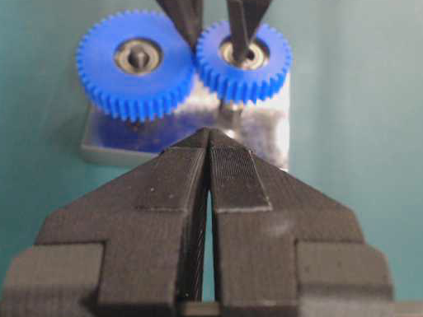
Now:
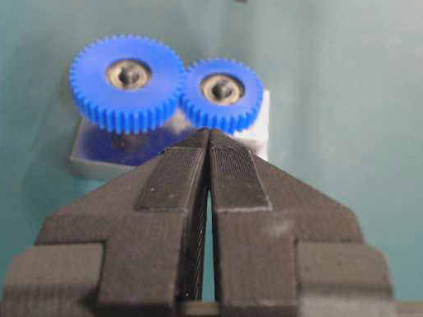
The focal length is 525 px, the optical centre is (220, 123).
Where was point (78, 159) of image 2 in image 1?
[90, 146]
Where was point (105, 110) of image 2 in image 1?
[117, 99]
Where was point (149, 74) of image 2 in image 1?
[160, 55]
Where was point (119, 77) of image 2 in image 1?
[128, 60]
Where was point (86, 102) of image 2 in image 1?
[96, 91]
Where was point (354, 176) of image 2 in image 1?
[382, 152]
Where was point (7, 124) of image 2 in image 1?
[14, 111]
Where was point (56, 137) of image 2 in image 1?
[66, 122]
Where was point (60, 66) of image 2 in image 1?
[66, 44]
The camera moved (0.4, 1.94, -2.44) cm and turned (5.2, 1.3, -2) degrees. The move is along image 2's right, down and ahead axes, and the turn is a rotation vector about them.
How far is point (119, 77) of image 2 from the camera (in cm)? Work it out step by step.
Same point in image 1: (128, 60)
Lens distortion: small
Without the rotation = (128, 60) rotated by (-5.2, -1.3, 2) degrees = (118, 104)
Shift in y = 104 − 77 = 27 px
Pixels from centre = 104 − 123 = -19 px
Depth = (focal length × move down − pixels from centre × move ahead) / shift = (525 × 1.94 − (-19) × (-2.44)) / 27 = (1018.5 − 46.36) / 27 = 972.14 / 27 = 36.0 cm
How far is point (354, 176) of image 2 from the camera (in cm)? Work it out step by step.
Same point in image 1: (382, 152)
Lens distortion: small
Without the rotation = (382, 152) rotated by (-5.2, -1.3, 2) degrees = (369, 205)
Shift in y = 205 − 176 = 29 px
Pixels from centre = 205 − 123 = 82 px
Depth = (focal length × move down − pixels from centre × move ahead) / shift = (525 × 1.94 − 82 × (-2.44)) / 29 = (1018.5 − (-200.08)) / 29 = 1218.58 / 29 = 42.0 cm
